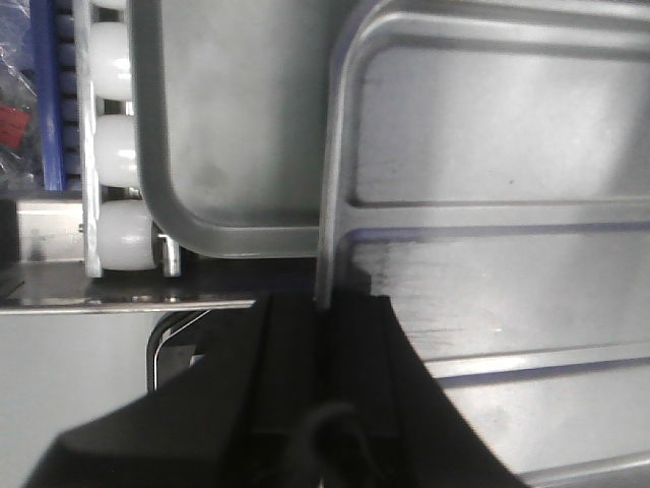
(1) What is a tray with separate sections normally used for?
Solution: Holding and sorting items.
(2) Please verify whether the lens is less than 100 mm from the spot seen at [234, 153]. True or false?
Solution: false
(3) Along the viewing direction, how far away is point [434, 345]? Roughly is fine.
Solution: 150 mm
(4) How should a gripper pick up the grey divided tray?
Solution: Grip its raised rim and keep it level.
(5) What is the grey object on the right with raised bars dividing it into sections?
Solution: It is a grey tray with several compartments.
